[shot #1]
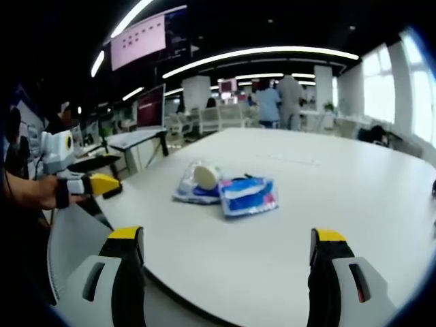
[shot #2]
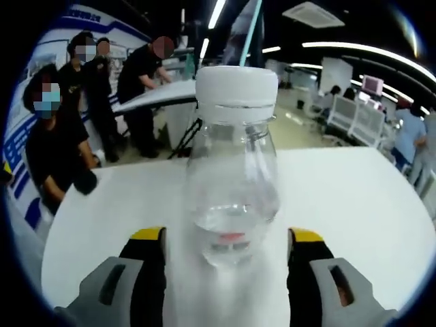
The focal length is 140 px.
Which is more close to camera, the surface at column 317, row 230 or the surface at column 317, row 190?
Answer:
Comparing the surface at column 317, row 230 and the surface at column 317, row 190, the smaller distance from the camera belongs to the surface at column 317, row 230.
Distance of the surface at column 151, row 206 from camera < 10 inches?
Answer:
Yes.
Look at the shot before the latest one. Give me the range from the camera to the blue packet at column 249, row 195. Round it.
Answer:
As far as I can tell, the blue packet at column 249, row 195 is 12 inches from the camera.
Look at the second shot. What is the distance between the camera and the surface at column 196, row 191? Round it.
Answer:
Seen from the camera, the surface at column 196, row 191 lies at a depth of 3 inches.
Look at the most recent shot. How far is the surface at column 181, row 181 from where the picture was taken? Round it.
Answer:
The range from the camera to the surface at column 181, row 181 is 10 inches.
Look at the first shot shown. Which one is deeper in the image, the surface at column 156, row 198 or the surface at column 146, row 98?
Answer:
Comparing the surface at column 156, row 198 and the surface at column 146, row 98, the more distant object is the surface at column 146, row 98.
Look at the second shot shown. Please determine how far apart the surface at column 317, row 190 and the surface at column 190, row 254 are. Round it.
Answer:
The distance from the surface at column 317, row 190 to the surface at column 190, row 254 is 9 inches.
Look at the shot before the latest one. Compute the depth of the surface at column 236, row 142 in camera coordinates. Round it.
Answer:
The distance from the camera to the surface at column 236, row 142 is 33 inches.
